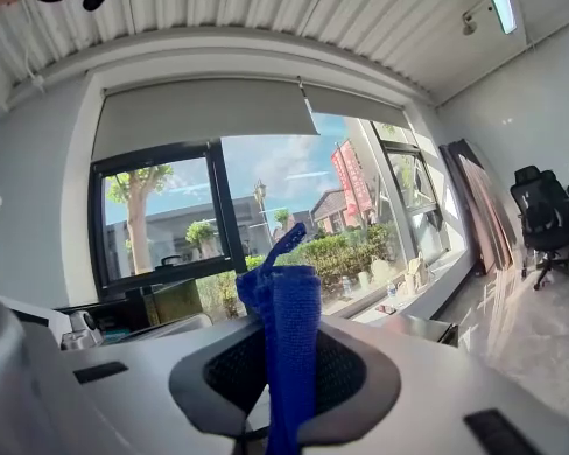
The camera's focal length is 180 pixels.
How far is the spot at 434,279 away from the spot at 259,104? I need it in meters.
2.20m
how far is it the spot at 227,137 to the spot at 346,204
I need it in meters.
1.16m
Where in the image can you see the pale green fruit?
no pale green fruit in view
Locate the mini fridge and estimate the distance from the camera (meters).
not in frame
